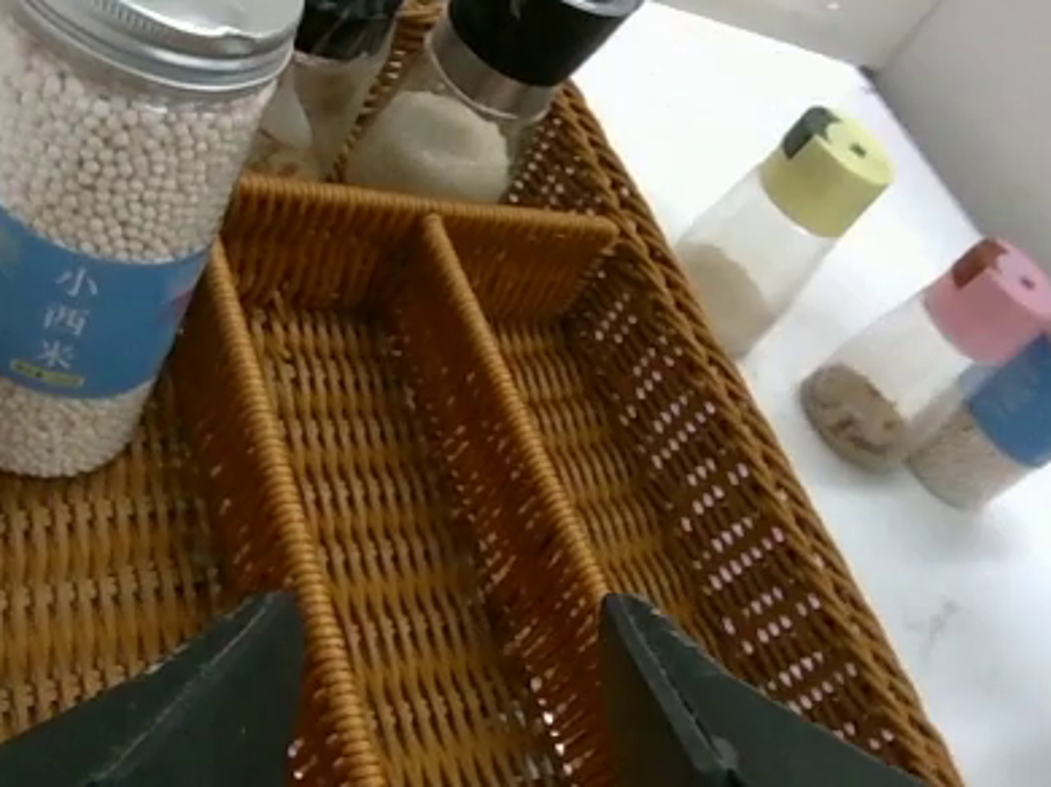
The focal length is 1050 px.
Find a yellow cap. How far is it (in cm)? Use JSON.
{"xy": [831, 168], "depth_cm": 43.0}
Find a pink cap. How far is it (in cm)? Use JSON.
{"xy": [993, 303], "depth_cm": 43.9}
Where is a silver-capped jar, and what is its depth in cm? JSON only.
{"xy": [141, 12], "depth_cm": 18.9}
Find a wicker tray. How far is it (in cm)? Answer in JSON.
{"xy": [448, 478], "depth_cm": 35.8}
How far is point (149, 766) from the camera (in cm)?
9.0
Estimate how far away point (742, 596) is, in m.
0.371
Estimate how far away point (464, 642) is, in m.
0.330
